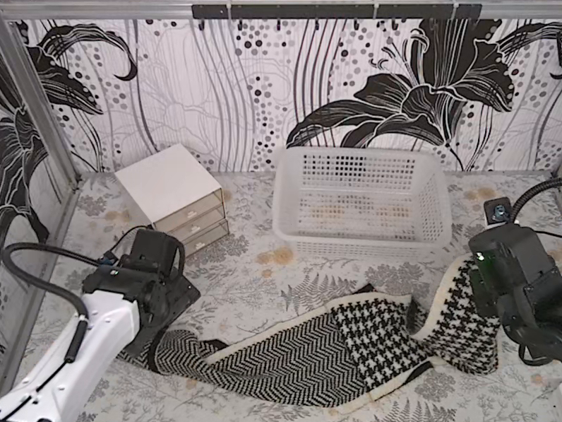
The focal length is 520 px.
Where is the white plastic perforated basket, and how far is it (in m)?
(332, 203), 1.172 m
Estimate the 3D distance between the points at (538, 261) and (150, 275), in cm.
43.2
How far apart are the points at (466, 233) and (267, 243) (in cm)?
43.2
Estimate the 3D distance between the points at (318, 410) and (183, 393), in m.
0.24
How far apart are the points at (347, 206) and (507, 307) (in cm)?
63.5
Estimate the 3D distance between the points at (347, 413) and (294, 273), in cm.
30.4
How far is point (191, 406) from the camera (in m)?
0.89
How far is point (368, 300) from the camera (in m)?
0.99
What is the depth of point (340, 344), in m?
0.95
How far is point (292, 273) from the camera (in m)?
1.06
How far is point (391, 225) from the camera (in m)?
1.13
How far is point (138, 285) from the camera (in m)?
0.60
